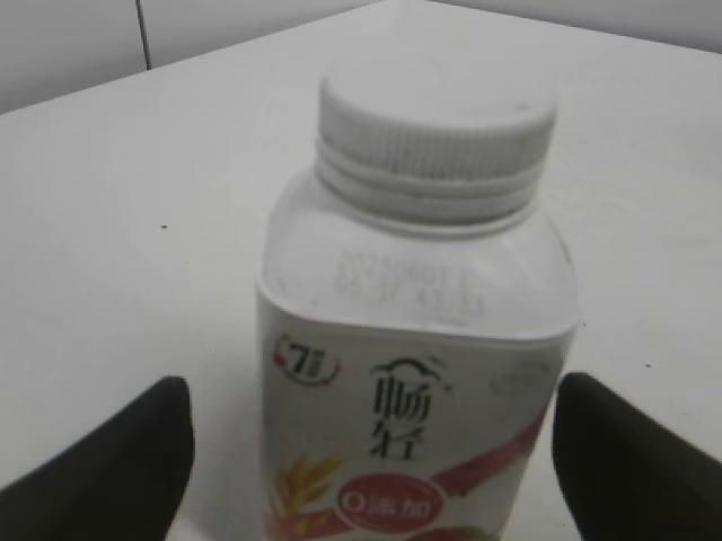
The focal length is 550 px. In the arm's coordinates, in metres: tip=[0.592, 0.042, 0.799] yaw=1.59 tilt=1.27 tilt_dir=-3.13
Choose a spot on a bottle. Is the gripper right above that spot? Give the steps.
Bottle: pixel (392, 377)
Where the gripper would land: (364, 528)
Error right in the image ≈ 0.001 m
Error up in the image ≈ -0.015 m, after correcting for the viewing angle (in raw pixels, the point is above the landing spot)
Image right, in the arm's axes = (cos(yaw), sin(yaw)) = (cos(1.59), sin(1.59)) = (-0.019, 1.000)
Image up, in the arm's axes = (-sin(yaw), cos(yaw)) = (-1.000, -0.019)
Move = error right * image right + error up * image up = 0.001 * (-0.019, 1.000) + (-0.015) * (-1.000, -0.019) = (0.015, 0.001) m
Target = tip + move = (0.592, 0.042) + (0.015, 0.001) = (0.607, 0.043) m
Length of the move = sqrt(0.015^2 + 0.001^2) = 0.015 m
Lined up (within 0.02 m)? 0.015 < 0.02, so yes
